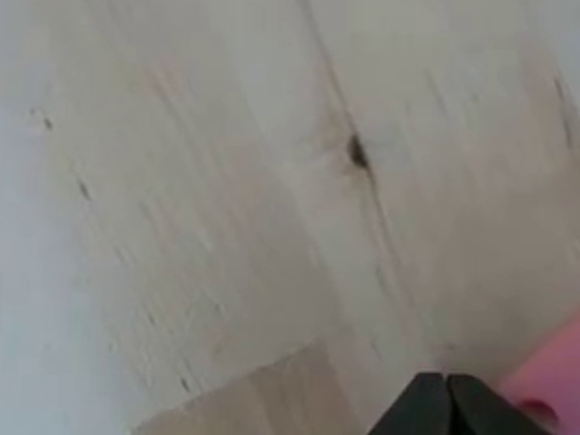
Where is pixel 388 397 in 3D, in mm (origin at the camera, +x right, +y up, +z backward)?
(16, -29, -108)

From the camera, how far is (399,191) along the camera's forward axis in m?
0.11

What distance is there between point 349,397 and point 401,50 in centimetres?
5.5

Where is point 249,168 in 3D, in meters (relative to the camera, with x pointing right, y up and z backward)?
(-0.006, 0.008, -0.116)

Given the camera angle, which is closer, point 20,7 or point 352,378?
point 352,378

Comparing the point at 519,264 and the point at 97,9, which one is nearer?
the point at 519,264

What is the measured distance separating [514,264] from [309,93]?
42 mm

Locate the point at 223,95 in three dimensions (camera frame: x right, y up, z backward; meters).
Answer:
(-0.010, 0.020, -0.118)

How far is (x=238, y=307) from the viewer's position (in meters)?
0.12

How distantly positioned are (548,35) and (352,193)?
38 mm

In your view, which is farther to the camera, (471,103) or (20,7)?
(20,7)

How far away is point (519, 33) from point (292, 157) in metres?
0.04

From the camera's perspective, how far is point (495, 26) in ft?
0.34

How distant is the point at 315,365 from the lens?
0.365ft

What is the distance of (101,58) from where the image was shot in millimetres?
125

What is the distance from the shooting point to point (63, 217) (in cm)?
12.6

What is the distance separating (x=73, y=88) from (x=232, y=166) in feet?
0.10

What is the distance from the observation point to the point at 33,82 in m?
0.13

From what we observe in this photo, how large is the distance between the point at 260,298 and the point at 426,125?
3.9 centimetres

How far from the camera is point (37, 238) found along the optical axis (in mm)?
128

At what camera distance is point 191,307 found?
0.12 metres
